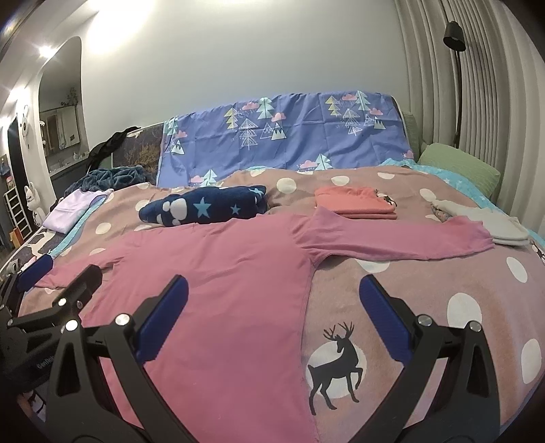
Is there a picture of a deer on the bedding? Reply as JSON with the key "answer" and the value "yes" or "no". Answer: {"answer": "yes"}
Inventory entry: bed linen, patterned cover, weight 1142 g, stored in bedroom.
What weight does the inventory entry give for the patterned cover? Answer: The entry gives a weight of 1142 g.
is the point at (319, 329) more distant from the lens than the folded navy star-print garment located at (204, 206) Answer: No.
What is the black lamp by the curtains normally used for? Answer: It is normally used to light up the room.
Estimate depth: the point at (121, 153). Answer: Seen from the camera, the point at (121, 153) lies at a depth of 112.3 centimeters.
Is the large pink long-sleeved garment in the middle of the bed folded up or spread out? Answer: Spread out
